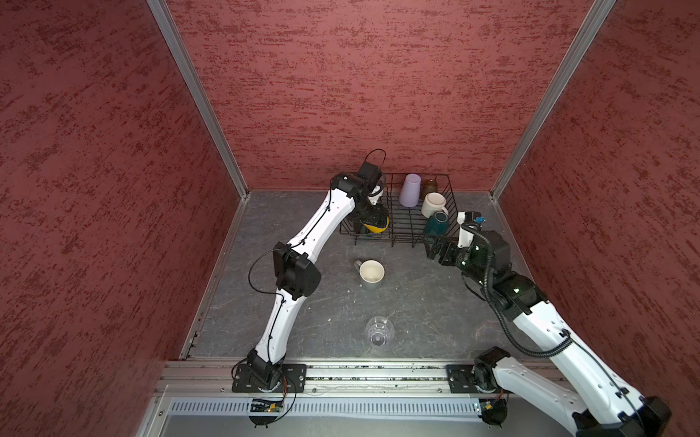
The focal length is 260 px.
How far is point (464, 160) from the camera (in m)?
1.136
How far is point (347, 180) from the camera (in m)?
0.646
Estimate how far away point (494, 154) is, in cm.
112.0
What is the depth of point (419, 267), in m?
0.999
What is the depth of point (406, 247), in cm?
104.9
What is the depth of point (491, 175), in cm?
120.9
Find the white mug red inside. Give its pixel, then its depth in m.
(434, 202), 1.066 m
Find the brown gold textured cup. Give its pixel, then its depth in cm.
(431, 185), 112.9 cm
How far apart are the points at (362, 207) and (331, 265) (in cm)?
36.7
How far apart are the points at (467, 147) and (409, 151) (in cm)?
23.5
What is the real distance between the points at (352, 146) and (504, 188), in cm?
74.0
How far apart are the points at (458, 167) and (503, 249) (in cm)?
72.7
